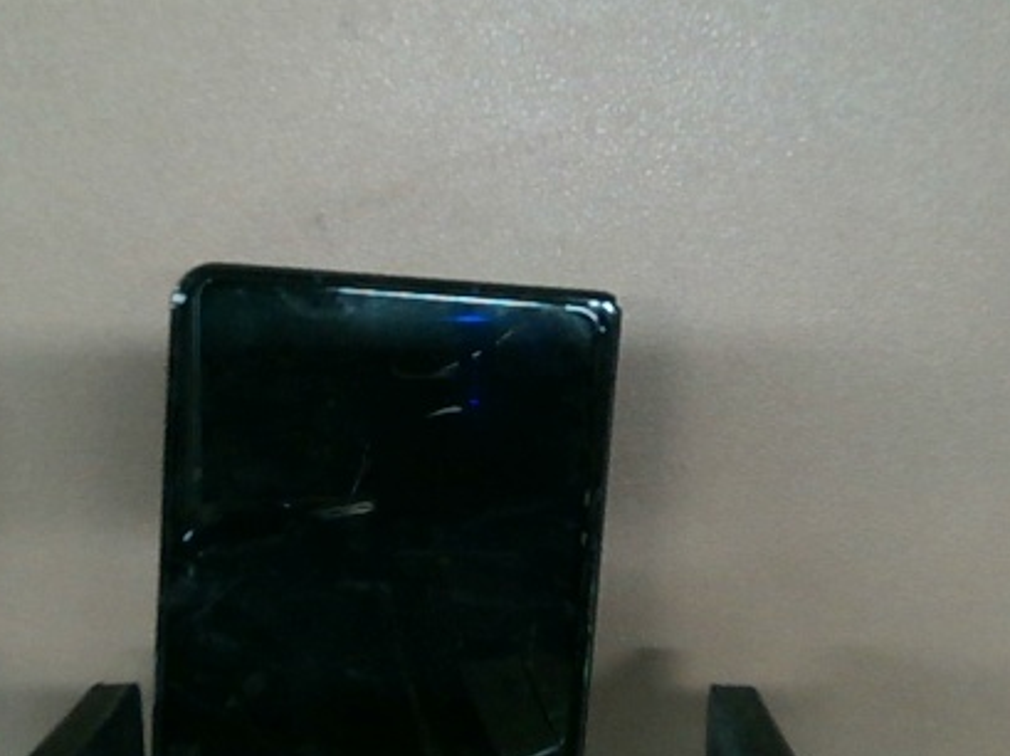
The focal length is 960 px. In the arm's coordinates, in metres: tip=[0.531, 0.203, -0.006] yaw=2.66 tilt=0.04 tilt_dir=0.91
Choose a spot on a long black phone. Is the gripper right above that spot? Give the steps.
Long black phone: pixel (383, 581)
Going straight down, the gripper lands at: (426, 708)
Error right in the picture ≈ -0.005 m
Error up in the picture ≈ 0.028 m
Picture right, in the arm's axes = (cos(yaw), sin(yaw)) = (cos(2.66), sin(2.66)) = (-0.886, 0.463)
Picture up, in the arm's axes = (-sin(yaw), cos(yaw)) = (-0.463, -0.886)
Move = error right · picture right + error up · picture up = -0.005 · (-0.886, 0.463) + 0.028 · (-0.463, -0.886) = (-0.009, -0.027) m
Goal = tip + move = (0.531, 0.203) + (-0.009, -0.027) = (0.522, 0.176) m
Length of the move = √((-0.009)² + (-0.027)²) = 0.028 m
Lined up (within 0.02 m)? 0.028 ≥ 0.02, so no
